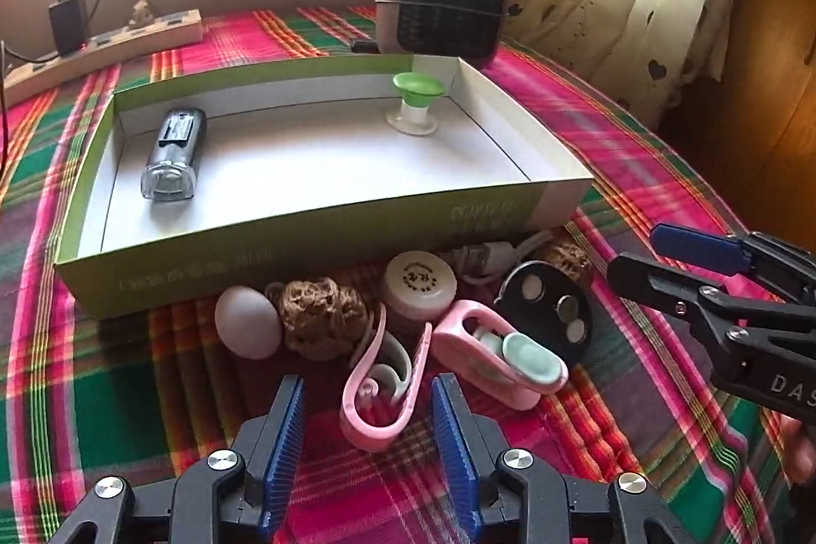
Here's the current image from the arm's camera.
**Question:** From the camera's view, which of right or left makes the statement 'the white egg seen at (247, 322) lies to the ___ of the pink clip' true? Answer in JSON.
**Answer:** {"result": "left"}

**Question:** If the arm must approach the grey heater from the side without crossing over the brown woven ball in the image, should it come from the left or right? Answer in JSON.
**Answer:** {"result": "right"}

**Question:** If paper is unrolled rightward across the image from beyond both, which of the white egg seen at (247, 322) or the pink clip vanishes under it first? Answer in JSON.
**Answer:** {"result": "the white egg"}

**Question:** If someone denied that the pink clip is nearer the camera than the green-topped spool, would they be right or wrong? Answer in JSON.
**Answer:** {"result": "wrong"}

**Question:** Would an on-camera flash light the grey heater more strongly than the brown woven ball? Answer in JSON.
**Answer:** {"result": "no"}

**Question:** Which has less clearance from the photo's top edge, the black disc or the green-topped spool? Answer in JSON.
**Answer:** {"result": "the green-topped spool"}

